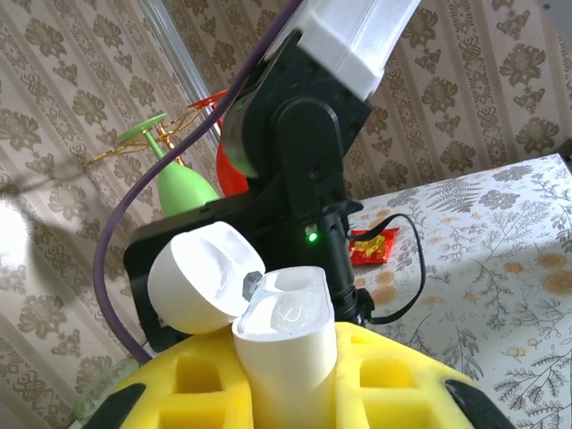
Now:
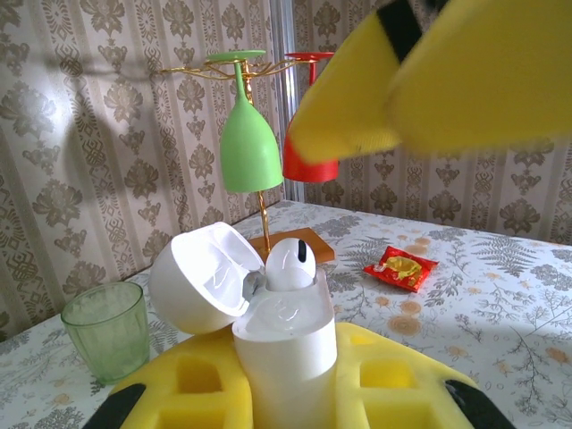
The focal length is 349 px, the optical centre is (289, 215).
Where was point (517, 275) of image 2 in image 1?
[469, 210]
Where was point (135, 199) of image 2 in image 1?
[113, 282]
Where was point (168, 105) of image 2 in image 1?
[111, 187]
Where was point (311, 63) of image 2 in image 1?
[211, 105]
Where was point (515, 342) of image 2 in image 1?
[477, 271]
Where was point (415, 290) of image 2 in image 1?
[385, 261]
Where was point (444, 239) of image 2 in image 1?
[401, 204]
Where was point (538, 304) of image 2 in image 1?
[490, 229]
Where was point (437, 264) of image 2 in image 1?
[399, 229]
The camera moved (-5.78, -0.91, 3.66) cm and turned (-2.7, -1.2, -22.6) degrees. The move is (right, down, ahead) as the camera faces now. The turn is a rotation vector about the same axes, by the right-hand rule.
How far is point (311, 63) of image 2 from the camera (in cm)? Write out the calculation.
Match in image 1: (211, 105)
Lens distortion: small
Corrected for the turn = (211, 105) rotated by (2.7, 1.2, 22.6) degrees = (269, 67)
Shift in x = 269 − 311 = -42 px
Pixels from centre = 269 − 289 = -20 px
Depth = (focal length × move right − pixels from centre × move ahead) / shift = (349 × (-5.78) − (-20) × 3.66) / (-42) = (-2017.22 − (-73.2)) / (-42) = -1944.02 / (-42) = 46.3 cm
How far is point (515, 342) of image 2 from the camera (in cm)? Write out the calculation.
Match in image 1: (477, 271)
Lens distortion: small
Corrected for the turn = (477, 271) rotated by (2.7, 1.2, 22.6) degrees = (451, 324)
Shift in x = 451 − 515 = -64 px
Pixels from centre = 451 − 289 = 162 px
Depth = (focal length × move right − pixels from centre × move ahead) / shift = (349 × (-5.78) − 162 × 3.66) / (-64) = (-2017.22 − 592.92) / (-64) = -2610.14 / (-64) = 40.8 cm
